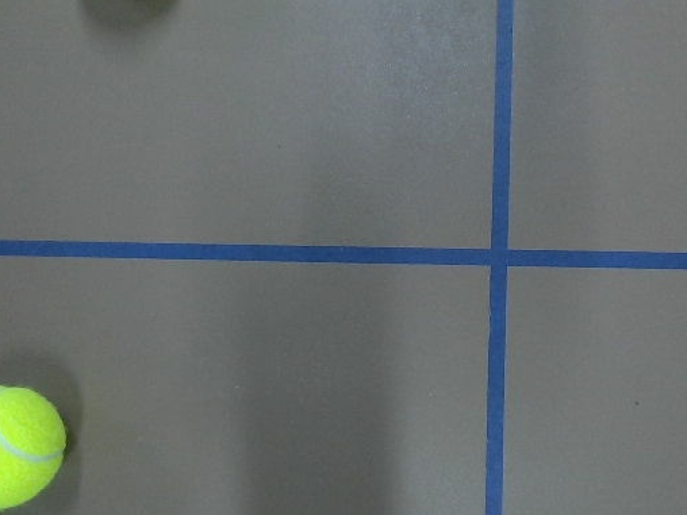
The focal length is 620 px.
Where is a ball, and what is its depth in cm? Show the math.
Position in the image: (14, 438)
Opposite edges: (14, 388), (14, 506)
Size in pixels = 506 - 388 = 118 px
Physical size ≈ 6.4 cm
Distance from the camera = focal length * physical size / size in pixels = 620 * 6.4 / 118 = 33.6 cm
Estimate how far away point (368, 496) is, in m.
0.375
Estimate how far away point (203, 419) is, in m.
0.384
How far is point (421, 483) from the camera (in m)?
0.374
